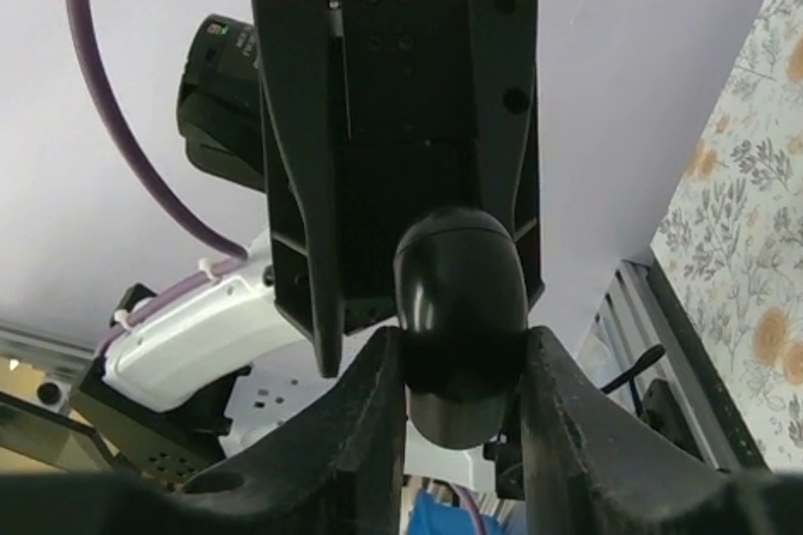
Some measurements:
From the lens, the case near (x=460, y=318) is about 12.7cm away.
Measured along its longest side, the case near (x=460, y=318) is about 4.5cm.
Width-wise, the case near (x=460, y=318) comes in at 2.2cm.
